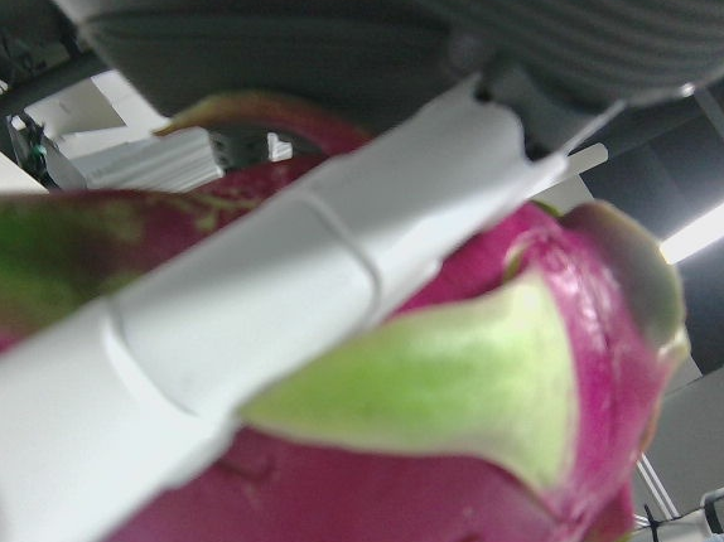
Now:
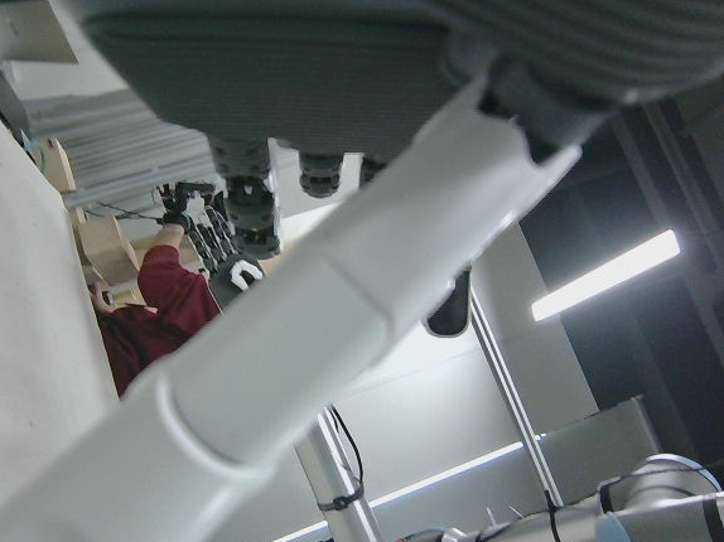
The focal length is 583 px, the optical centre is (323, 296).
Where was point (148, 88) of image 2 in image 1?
on the gripper
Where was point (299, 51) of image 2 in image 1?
on the gripper
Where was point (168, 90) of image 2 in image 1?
on the gripper
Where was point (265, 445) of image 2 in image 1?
on the gripper
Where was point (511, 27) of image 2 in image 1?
on the gripper
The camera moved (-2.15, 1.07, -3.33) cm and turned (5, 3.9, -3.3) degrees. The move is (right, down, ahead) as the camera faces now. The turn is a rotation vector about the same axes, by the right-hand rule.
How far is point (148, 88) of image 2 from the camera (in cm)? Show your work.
Same point in image 1: it moves with the camera, so can't triangulate
Depth ≈ 9.2 cm
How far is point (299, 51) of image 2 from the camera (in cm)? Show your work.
Same point in image 1: it moves with the camera, so can't triangulate
Depth ≈ 8.3 cm
